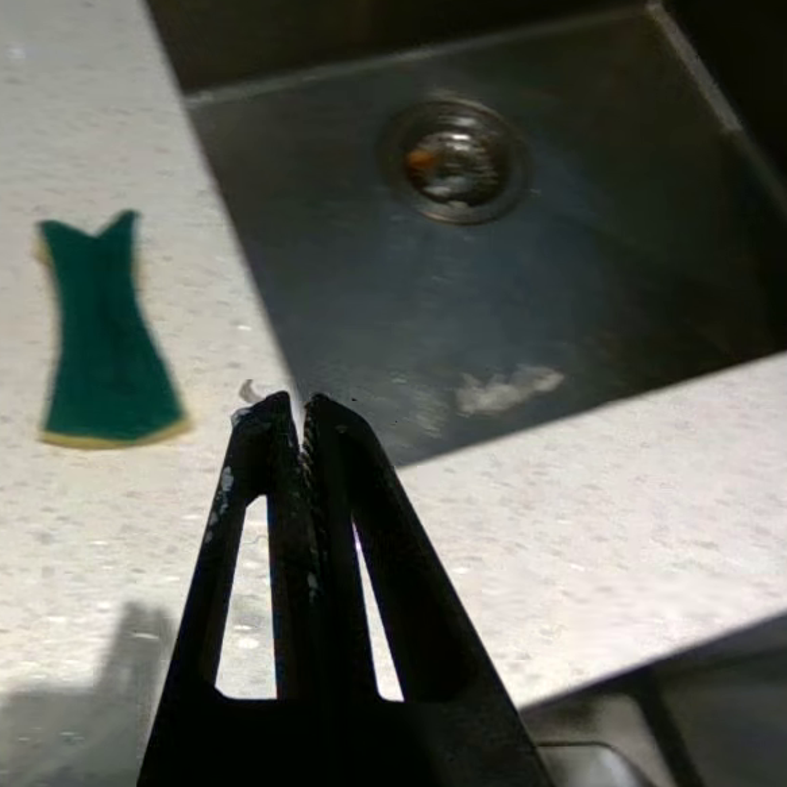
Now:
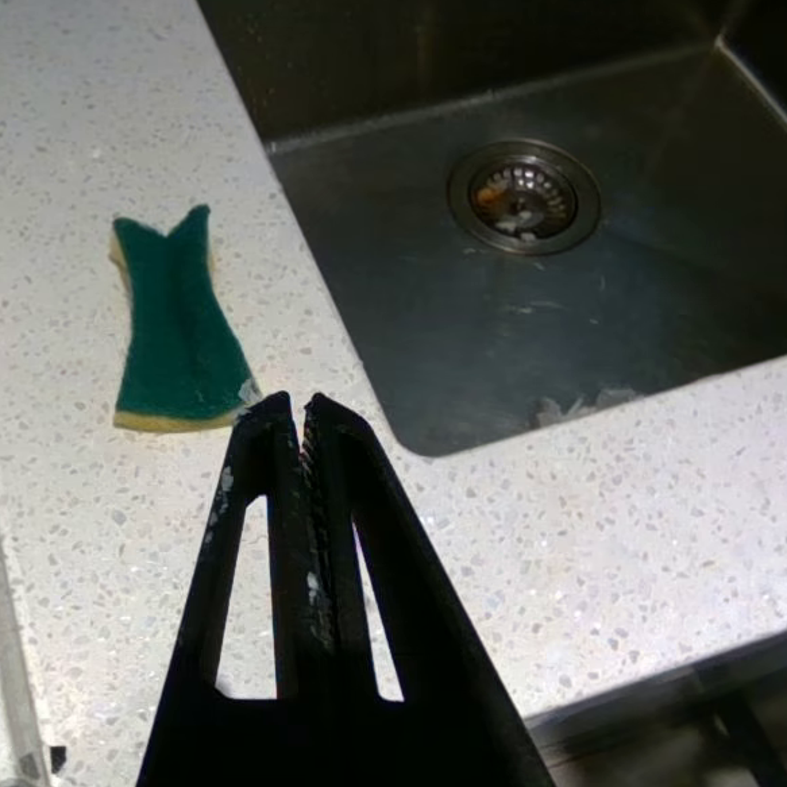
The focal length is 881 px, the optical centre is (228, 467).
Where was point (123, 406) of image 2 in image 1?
[50, 422]
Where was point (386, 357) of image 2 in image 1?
[311, 332]
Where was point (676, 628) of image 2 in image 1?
[574, 652]
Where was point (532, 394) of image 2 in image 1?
[452, 369]
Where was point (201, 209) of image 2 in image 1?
[130, 214]
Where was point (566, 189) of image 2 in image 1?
[497, 154]
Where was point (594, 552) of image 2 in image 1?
[502, 577]
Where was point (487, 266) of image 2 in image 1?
[416, 235]
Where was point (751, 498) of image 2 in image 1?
[648, 525]
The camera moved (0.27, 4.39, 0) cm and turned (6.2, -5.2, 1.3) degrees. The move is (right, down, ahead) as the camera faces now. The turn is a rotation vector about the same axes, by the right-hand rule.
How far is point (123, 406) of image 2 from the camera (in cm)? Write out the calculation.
Match in image 1: (50, 422)
Lens distortion: small
Without the rotation = (50, 422) rotated by (-6.2, 5.2, -1.3) degrees = (132, 521)
Parallax in y = 521 − 406 = 115 px
Pixels from centre = 521 − 467 = 54 px
Depth = (focal length × move down − pixels from centre × move ahead) / parallax = (881 × 4.39 − 54 × 0) / 115 = (3867.59 − 0) / 115 = 3867.59 / 115 = 33.6 cm
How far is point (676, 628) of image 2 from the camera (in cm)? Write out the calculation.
Match in image 1: (574, 652)
Lens distortion: small
Without the rotation = (574, 652) rotated by (-6.2, 5.2, -1.3) degrees = (688, 755)
Parallax in y = 755 − 628 = 127 px
Pixels from centre = 755 − 467 = 288 px
Depth = (focal length × move down − pixels from centre × move ahead) / parallax = (881 × 4.39 − 288 × 0) / 127 = (3867.59 − 0) / 127 = 3867.59 / 127 = 30.5 cm
